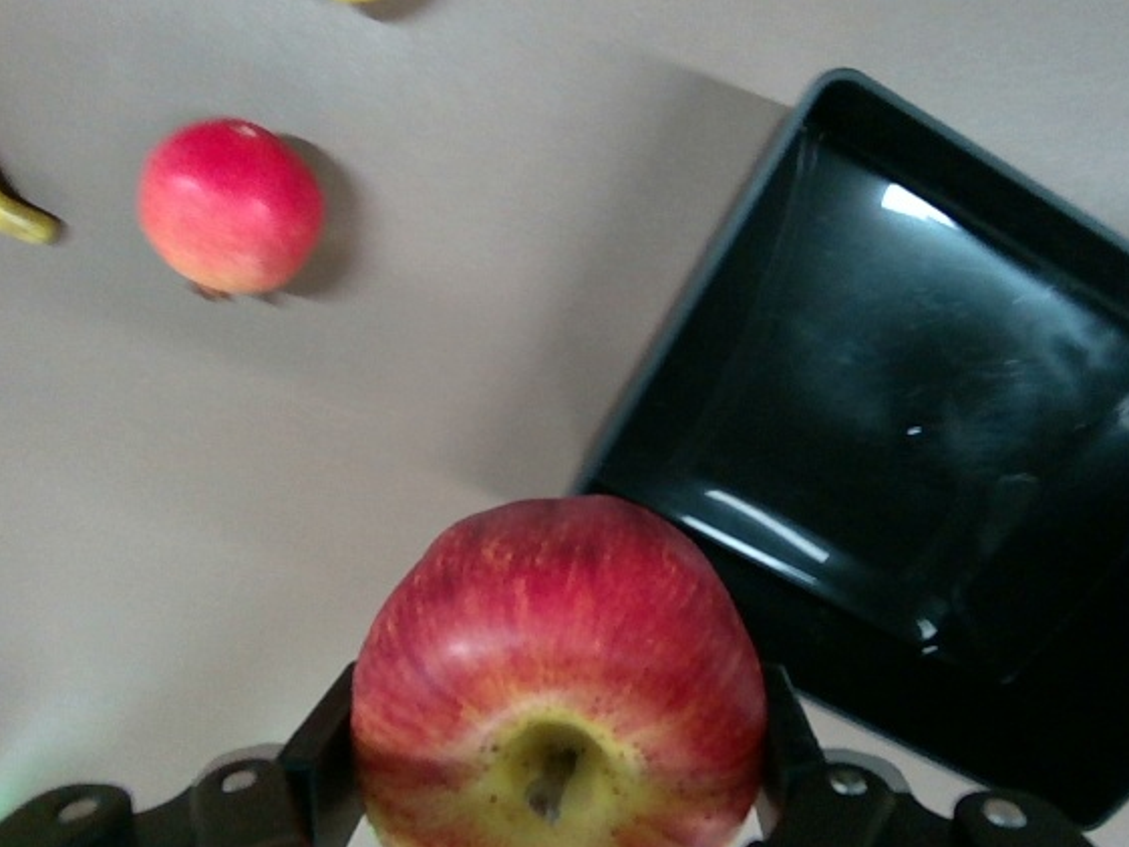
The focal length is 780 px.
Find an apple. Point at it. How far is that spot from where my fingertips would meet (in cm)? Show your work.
Where the fingertips would meet: pixel (565, 720), depth ≈ 16.4 cm
Apple: pixel (560, 687), depth ≈ 11.3 cm
Ahead = object depth - fingertip depth = 11.3 - 16.4 = -5.1 cm
Right of the fingertips ≈ 0.3 cm
Down from the fingertips ≈ -2.4 cm
Straight-line distance = √(ahead² + right² + down²) = √((-5.1)² + 0.3² + (-2.4)²) = 5.6 cm
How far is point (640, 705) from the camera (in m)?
0.113
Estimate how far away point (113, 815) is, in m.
0.108
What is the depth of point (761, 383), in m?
0.424
